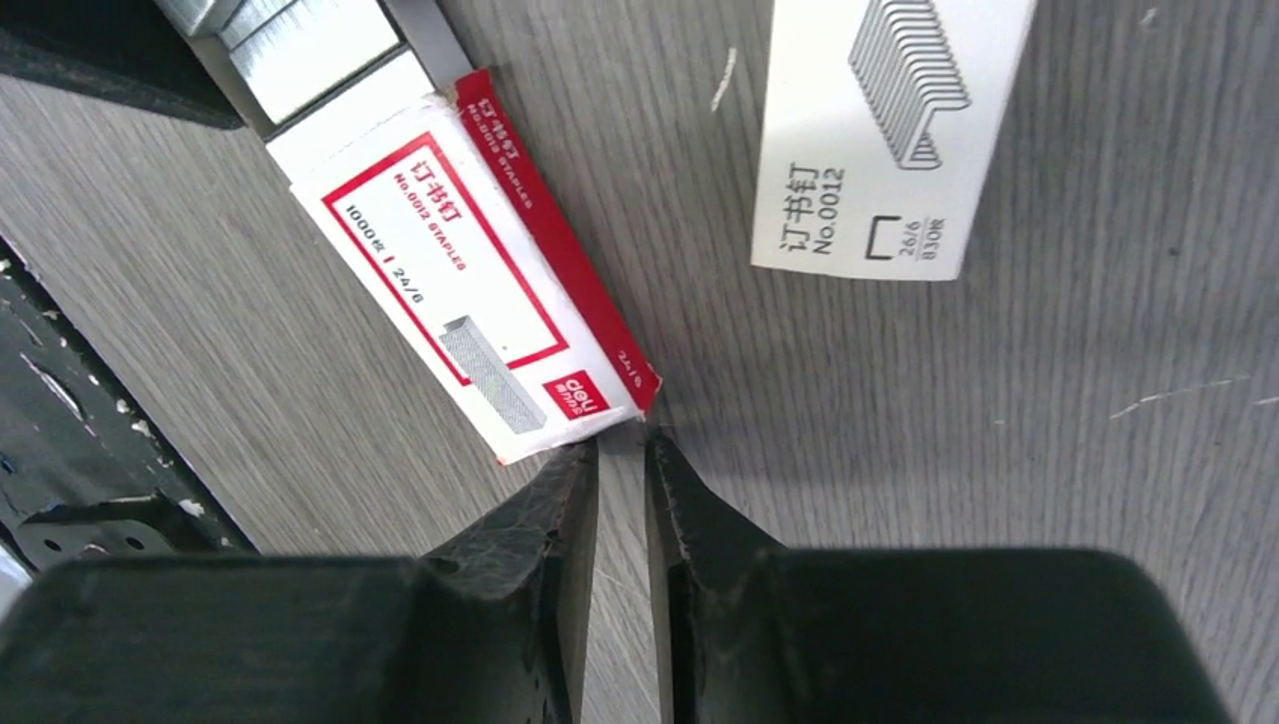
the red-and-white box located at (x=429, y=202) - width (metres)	0.039
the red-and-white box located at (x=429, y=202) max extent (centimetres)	7.2
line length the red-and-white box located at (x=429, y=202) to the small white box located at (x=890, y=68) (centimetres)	7.1
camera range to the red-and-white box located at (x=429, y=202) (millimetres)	106
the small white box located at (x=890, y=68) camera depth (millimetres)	81
